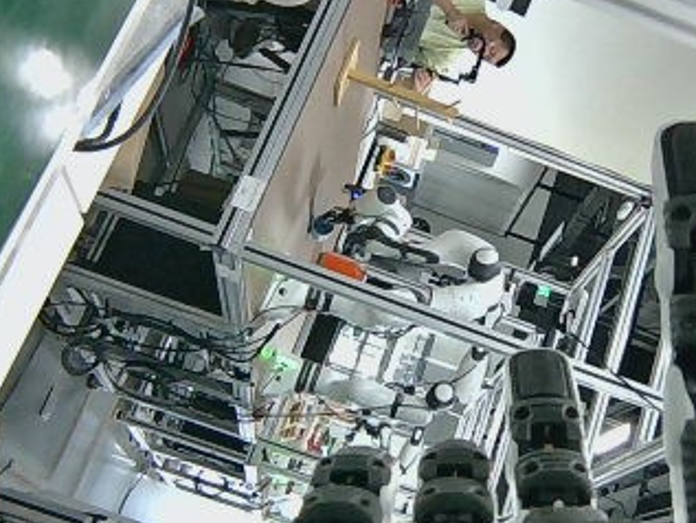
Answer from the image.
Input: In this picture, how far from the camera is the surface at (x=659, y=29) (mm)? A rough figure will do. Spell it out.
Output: five hundred twenty-six millimetres
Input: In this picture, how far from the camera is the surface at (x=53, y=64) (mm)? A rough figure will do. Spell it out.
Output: two hundred twenty millimetres
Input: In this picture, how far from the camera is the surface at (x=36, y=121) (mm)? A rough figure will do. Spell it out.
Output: two hundred twenty-three millimetres
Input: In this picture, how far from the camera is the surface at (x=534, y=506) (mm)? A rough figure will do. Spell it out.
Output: two hundred twenty-one millimetres
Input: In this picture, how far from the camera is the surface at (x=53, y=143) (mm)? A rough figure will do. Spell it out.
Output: two hundred thirty-eight millimetres
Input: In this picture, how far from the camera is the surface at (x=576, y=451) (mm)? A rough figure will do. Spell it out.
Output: two hundred thirty millimetres
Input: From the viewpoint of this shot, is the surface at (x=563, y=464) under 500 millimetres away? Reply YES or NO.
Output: YES
